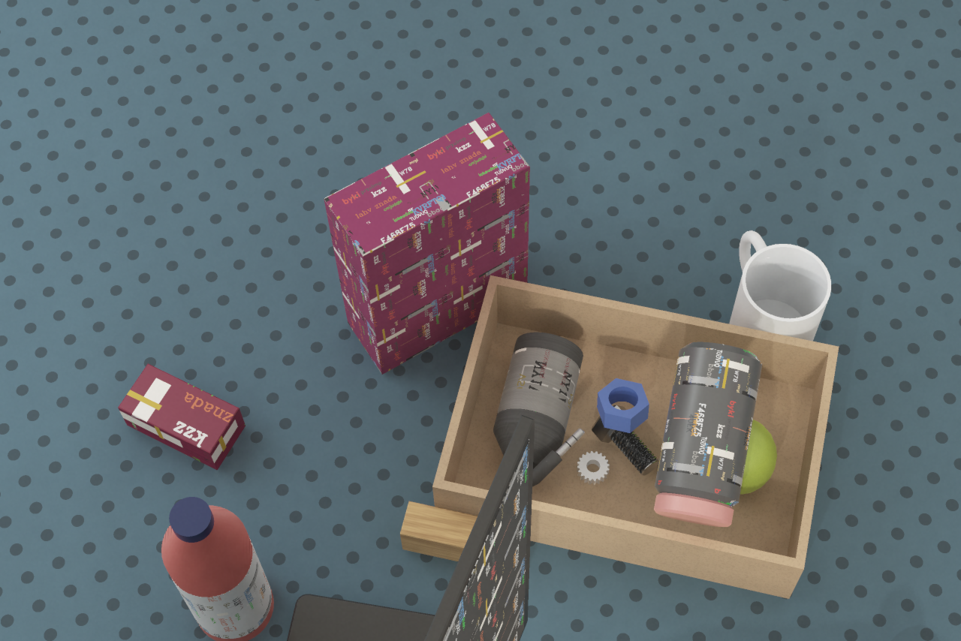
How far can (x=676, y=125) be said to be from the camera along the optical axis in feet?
5.053

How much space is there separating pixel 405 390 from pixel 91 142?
15.92 inches

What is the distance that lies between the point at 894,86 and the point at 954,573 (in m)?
0.491

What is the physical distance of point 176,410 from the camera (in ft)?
4.486

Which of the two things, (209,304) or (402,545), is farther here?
(209,304)

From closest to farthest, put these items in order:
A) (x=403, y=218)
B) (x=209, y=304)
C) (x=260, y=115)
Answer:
(x=403, y=218)
(x=209, y=304)
(x=260, y=115)

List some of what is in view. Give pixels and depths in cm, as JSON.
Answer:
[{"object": "jar", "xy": [707, 433], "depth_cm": 125.2}]

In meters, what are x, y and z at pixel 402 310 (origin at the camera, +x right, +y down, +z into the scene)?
(-0.066, -0.008, 1.344)

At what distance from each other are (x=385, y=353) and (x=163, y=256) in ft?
0.804

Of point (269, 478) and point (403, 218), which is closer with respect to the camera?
point (403, 218)

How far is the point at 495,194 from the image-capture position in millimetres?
1274

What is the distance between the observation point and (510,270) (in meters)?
1.399

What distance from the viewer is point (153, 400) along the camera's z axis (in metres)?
1.372

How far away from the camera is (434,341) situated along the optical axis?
1427 mm

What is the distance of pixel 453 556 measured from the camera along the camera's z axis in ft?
4.373

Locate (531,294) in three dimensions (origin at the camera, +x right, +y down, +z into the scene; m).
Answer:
(0.043, -0.022, 1.379)

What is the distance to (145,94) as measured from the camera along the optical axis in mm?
1566

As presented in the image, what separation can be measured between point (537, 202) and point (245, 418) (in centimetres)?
33.9
